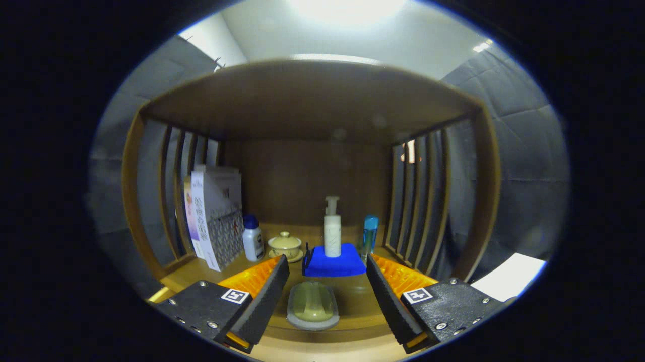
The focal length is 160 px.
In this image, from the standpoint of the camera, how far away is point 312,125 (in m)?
0.328

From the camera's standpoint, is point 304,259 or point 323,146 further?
point 323,146

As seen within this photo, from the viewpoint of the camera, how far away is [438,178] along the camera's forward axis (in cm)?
26.5

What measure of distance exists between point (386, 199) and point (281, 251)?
0.341 metres

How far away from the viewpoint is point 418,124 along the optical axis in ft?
0.869

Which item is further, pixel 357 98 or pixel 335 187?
pixel 335 187

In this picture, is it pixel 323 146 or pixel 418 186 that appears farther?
pixel 323 146

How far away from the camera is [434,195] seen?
270mm

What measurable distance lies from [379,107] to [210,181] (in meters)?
0.340

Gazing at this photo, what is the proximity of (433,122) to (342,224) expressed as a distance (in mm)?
387

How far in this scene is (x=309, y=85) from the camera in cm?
17.3

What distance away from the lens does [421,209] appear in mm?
311

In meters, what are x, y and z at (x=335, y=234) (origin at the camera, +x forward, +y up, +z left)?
(0.389, -0.134, -0.025)

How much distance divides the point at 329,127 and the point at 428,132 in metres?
0.214

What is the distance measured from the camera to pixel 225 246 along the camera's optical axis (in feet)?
1.001

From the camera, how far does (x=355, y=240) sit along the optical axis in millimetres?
476

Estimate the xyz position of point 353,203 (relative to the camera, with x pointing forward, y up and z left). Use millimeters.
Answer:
(472, -54, -79)
